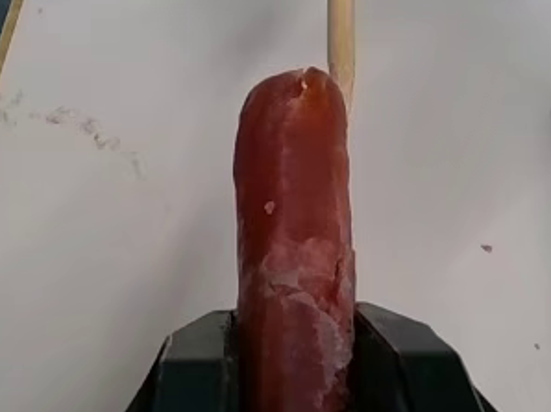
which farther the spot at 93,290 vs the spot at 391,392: The spot at 93,290.
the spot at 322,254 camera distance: 89 mm.
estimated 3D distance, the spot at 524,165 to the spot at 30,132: 158 mm.
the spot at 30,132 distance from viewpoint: 222 mm.
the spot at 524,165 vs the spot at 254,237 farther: The spot at 524,165.
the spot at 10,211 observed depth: 206 mm.
